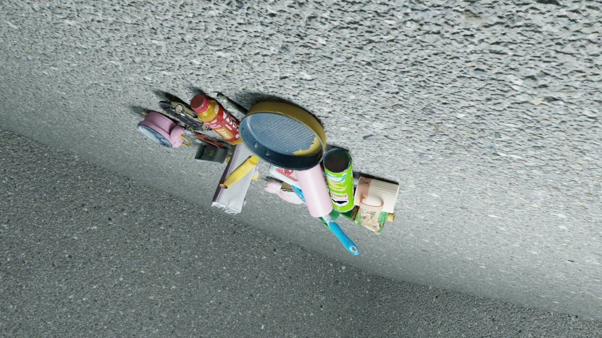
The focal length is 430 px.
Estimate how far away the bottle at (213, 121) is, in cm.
104.2
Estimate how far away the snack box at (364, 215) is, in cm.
132.7
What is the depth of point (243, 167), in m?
1.48
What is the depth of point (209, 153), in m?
1.40
